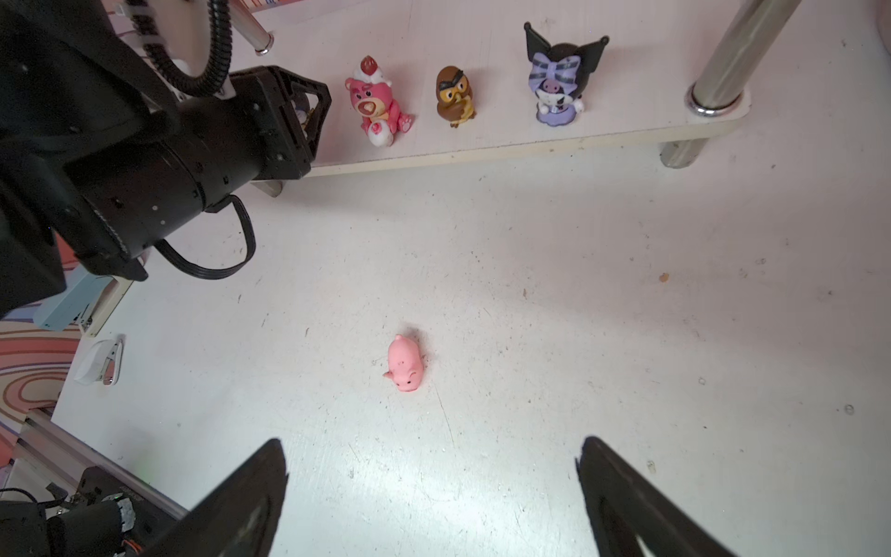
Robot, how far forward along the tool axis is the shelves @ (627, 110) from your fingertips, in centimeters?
20.4 centimeters
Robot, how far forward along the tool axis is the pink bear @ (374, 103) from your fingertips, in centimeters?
24.2 centimeters
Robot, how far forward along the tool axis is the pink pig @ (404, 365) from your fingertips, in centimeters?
16.5 centimeters
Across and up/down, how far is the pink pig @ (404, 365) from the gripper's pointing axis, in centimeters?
left 2.6 centimeters, down 11.1 centimeters
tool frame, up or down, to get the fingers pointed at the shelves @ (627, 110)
up
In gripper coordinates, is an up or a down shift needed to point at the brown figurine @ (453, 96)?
up
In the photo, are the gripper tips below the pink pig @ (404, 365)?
yes
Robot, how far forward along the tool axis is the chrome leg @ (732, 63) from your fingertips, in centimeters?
16.0 centimeters
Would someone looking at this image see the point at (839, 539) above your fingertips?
no
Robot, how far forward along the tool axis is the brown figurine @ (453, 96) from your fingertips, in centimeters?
22.8 centimeters
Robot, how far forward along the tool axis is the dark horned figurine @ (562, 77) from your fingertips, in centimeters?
17.5 centimeters
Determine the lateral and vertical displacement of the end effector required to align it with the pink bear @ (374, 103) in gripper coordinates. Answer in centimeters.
left 5.1 centimeters, up 9.3 centimeters
